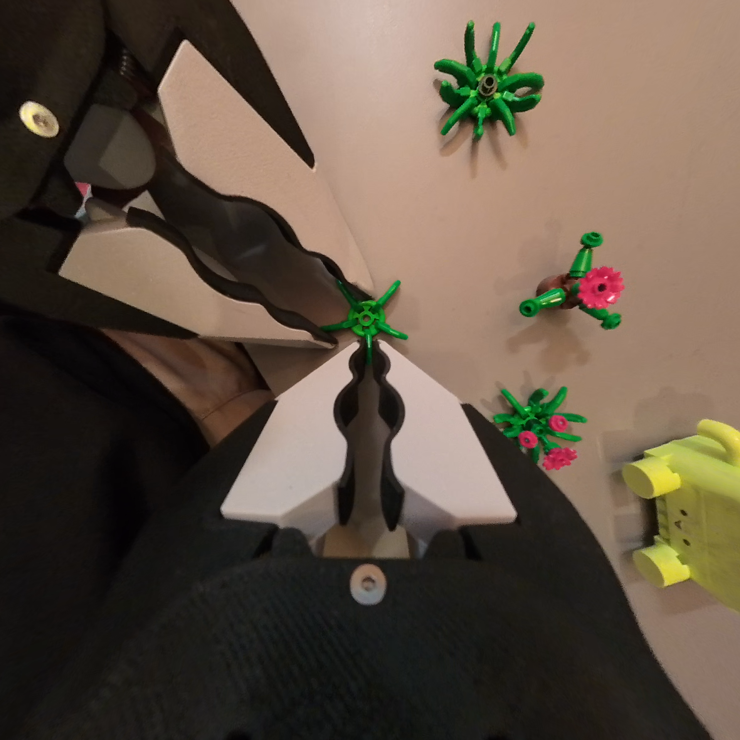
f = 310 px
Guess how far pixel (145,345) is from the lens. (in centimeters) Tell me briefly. The range from the camera to pixel (145,345) is 20.9 centimeters.
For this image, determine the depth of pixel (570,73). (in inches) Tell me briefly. Seen from the camera, pixel (570,73) lies at a depth of 5.2 inches.
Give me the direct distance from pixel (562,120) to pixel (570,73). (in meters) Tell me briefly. A straight line from pixel (562,120) to pixel (570,73) would be 0.017 meters long.
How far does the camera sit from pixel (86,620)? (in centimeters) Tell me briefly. The distance from the camera to pixel (86,620) is 12.7 centimeters.
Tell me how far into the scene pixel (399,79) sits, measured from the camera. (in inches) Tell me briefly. The range from the camera to pixel (399,79) is 5.4 inches.
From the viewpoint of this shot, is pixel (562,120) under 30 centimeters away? yes
